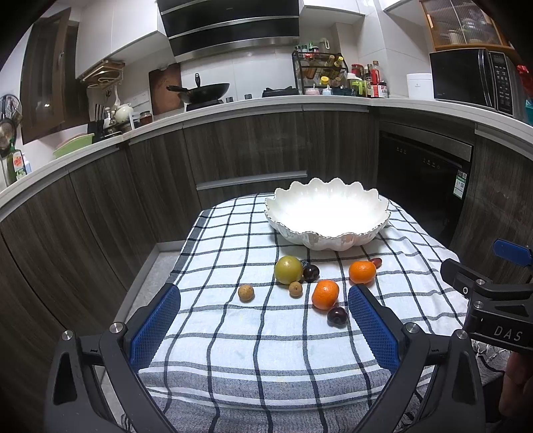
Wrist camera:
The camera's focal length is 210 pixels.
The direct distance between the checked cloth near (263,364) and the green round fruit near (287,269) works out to 14.8 cm.
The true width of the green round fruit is 4.5 cm.
